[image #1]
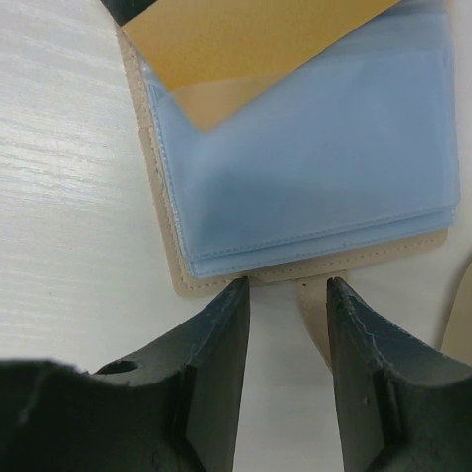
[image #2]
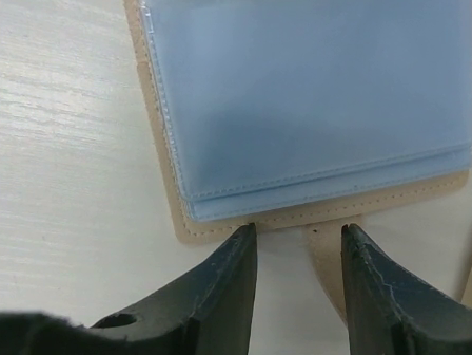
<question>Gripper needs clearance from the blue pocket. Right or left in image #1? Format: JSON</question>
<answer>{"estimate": "left"}</answer>
